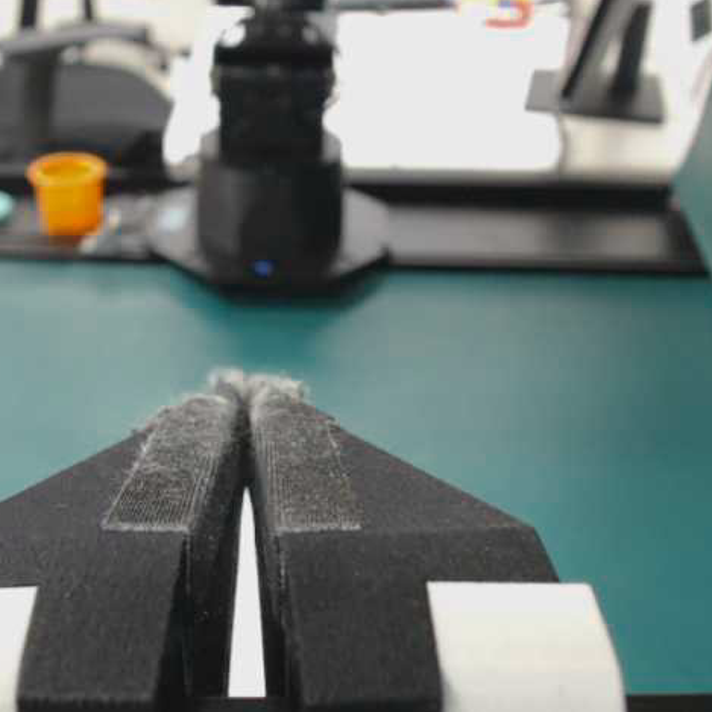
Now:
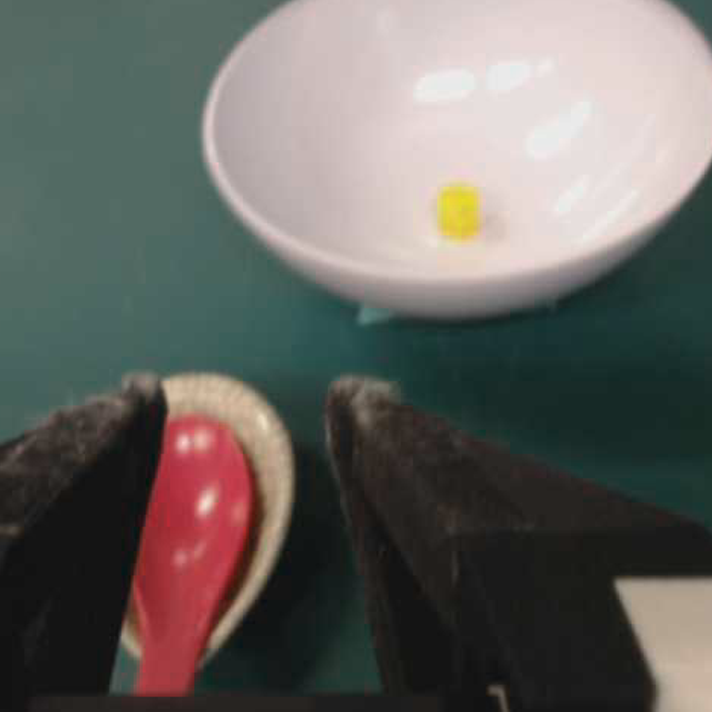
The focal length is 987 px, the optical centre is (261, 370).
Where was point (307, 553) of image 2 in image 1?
out of view
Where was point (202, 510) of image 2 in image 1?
out of view
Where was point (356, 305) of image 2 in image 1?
out of view
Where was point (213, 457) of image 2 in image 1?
out of view
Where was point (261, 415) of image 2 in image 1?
out of view
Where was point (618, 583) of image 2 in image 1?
on the gripper
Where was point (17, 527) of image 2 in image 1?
on the gripper
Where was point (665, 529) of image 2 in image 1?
on the gripper
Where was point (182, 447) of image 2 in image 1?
out of view
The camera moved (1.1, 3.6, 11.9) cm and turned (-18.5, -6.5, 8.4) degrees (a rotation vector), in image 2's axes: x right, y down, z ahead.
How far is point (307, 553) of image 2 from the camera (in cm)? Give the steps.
Same point in image 1: out of view, so can't triangulate
Depth ≈ 28.9 cm
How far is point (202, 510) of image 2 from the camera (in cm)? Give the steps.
Same point in image 1: out of view, so can't triangulate
Depth ≈ 28.1 cm
